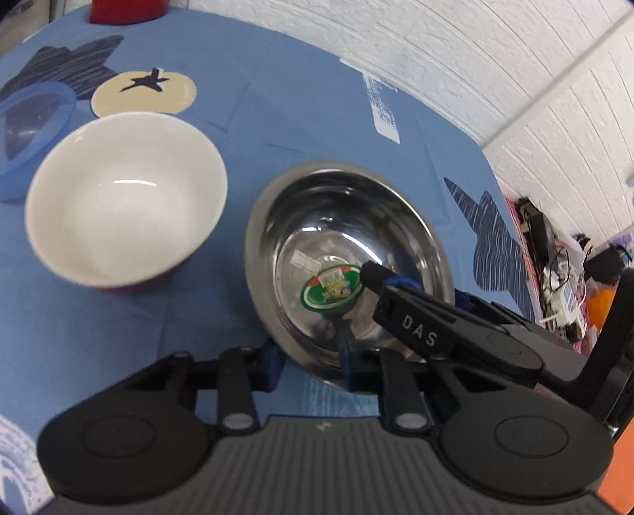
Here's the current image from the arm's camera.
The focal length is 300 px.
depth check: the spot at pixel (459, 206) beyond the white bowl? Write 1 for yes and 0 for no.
1
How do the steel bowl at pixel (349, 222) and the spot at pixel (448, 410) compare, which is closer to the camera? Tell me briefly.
The spot at pixel (448, 410).
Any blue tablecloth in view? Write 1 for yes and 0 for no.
1
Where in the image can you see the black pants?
I can't spot any black pants.
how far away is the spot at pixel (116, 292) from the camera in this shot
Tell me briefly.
14.0 cm.
